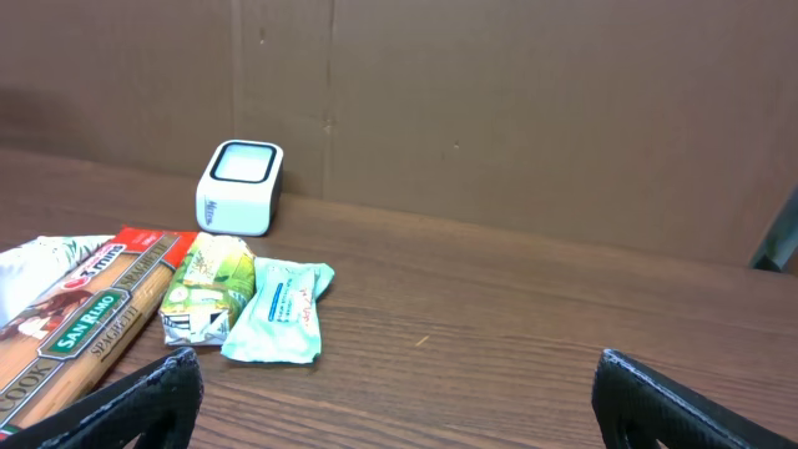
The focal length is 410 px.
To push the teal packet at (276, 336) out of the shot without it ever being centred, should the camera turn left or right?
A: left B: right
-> B: right
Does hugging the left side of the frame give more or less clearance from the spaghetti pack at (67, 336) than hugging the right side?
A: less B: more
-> A: less
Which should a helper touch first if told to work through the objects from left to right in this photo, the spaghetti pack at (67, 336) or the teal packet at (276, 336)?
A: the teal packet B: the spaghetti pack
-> B: the spaghetti pack
